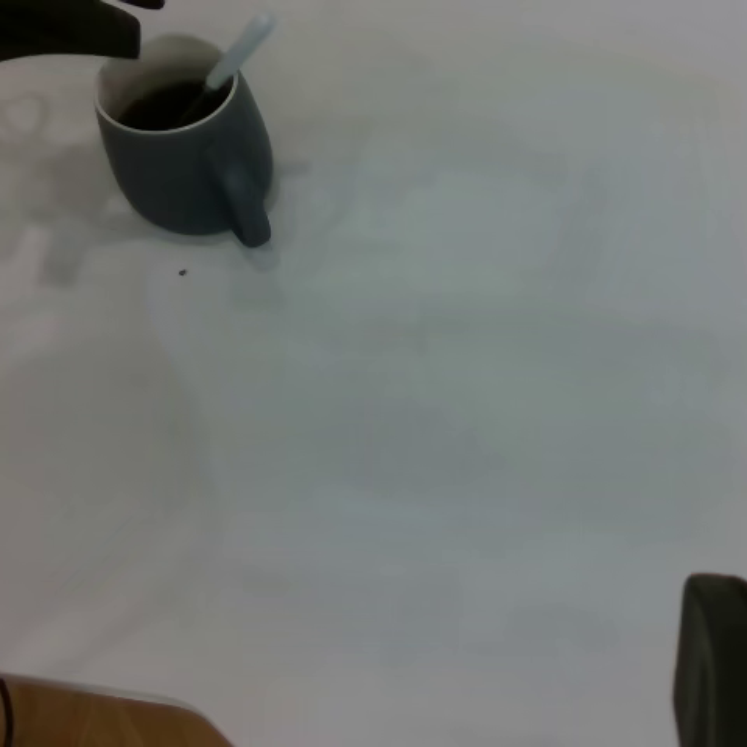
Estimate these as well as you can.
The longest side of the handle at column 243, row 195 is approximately 6.5 centimeters.
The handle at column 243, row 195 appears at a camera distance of 54.8 centimeters.
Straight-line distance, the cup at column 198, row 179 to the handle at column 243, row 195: 2.6 centimeters.
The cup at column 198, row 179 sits 53.9 centimeters from the camera.
